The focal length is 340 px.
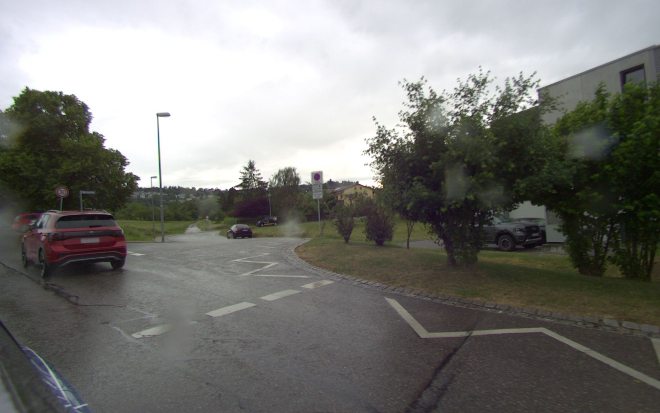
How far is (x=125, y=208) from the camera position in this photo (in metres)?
25.4

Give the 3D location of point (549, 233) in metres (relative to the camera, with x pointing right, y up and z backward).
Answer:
(9.57, -1.16, -14.62)

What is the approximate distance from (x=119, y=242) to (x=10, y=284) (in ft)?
7.59

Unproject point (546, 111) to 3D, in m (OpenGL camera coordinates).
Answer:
(3.64, 1.49, -5.63)

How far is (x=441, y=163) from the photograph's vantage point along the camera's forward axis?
6.00m

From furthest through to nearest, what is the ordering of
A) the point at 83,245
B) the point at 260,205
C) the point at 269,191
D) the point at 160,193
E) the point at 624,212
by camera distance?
the point at 269,191 > the point at 260,205 > the point at 160,193 > the point at 83,245 > the point at 624,212

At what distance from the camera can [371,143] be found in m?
6.83

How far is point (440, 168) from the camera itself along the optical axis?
20.5ft

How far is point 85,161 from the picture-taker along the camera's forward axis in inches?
854

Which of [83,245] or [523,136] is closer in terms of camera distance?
[523,136]

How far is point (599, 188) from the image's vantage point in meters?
6.33

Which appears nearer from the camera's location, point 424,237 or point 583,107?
point 583,107

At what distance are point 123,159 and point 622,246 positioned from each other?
1134 inches

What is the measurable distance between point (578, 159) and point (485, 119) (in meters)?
2.35

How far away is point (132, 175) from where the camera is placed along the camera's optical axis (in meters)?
25.5

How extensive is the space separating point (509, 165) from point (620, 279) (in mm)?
2999

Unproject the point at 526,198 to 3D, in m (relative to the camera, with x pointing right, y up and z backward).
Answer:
(3.67, 0.11, -6.24)

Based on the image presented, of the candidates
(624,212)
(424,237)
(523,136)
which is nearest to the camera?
(523,136)

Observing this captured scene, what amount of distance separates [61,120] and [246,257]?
79.2 feet

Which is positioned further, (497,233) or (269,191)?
(269,191)

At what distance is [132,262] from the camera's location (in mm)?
8166

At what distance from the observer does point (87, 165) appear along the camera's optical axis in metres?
21.6

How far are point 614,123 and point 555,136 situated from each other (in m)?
1.21
